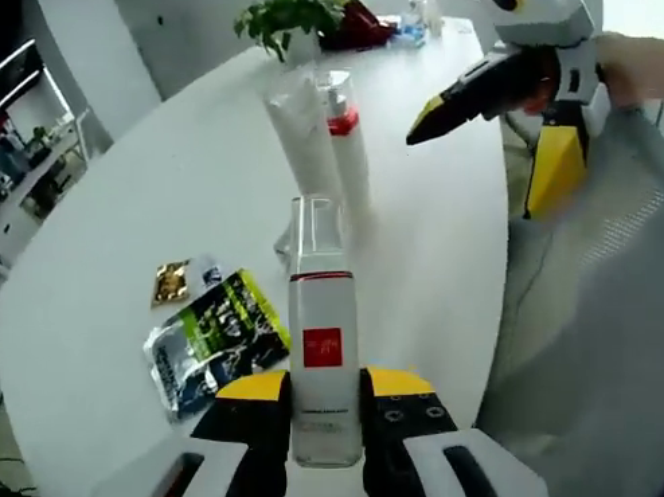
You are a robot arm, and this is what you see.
width of the bottle at (324, 348) (inches):
1.0
farther of the bottle at (324, 348) and the table at (140, 227):
table
